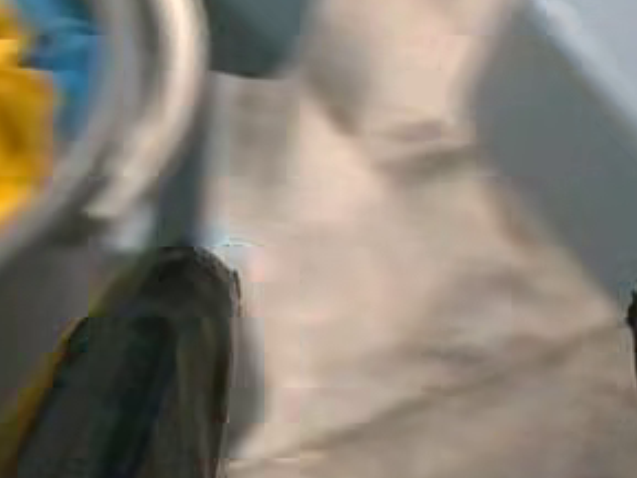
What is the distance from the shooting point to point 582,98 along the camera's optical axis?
0.178m

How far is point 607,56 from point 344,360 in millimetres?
819

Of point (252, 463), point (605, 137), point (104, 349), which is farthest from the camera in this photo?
point (252, 463)

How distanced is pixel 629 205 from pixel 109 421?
13.3 centimetres

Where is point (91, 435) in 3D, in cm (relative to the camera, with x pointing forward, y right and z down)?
(6.4, -1.6, 1.4)

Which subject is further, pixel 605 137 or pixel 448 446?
pixel 448 446

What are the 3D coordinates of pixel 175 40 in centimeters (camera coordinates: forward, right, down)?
(40.6, -6.3, -8.7)

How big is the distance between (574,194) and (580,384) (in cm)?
85.3

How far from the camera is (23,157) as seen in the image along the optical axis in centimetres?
36.5

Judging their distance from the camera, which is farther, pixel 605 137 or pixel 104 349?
pixel 605 137

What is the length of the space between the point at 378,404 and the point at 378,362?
0.161ft

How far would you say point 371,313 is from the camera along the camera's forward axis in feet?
3.316

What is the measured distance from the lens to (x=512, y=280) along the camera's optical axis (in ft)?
3.454

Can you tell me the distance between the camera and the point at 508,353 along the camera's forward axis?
0.999 meters

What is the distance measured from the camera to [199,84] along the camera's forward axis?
41.5cm

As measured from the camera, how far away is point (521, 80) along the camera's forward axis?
0.189 m

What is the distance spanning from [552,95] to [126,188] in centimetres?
21.4

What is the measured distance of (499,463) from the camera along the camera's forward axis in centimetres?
92.4

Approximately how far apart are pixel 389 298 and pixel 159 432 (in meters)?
0.962

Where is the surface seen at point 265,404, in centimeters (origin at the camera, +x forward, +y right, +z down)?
(94.2, -5.5, 17.5)

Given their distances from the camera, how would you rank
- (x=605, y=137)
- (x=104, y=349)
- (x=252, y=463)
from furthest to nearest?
(x=252, y=463) > (x=605, y=137) > (x=104, y=349)

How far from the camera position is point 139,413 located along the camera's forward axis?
0.067m
